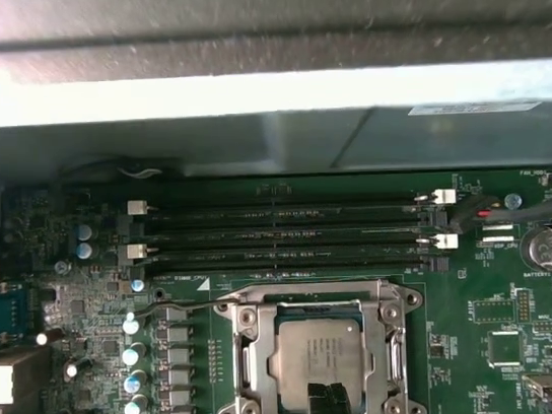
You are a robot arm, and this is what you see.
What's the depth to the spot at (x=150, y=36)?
about 2.1 inches
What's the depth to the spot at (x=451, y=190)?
about 7.1 inches
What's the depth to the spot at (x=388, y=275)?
about 7.7 inches
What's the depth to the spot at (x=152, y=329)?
about 7.8 inches
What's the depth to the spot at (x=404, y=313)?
about 7.6 inches
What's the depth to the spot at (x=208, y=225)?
about 7.9 inches
